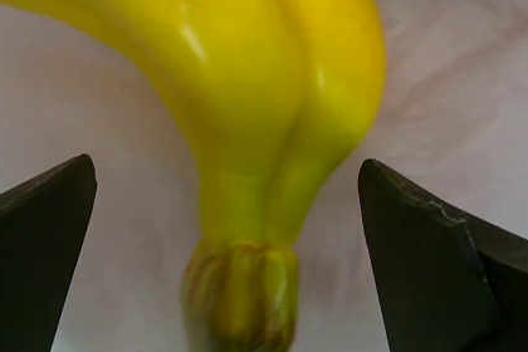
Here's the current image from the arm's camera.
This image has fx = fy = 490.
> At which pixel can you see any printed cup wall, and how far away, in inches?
I can't find the printed cup wall in this picture.
> Locate a yellow banana with one point.
(209, 47)
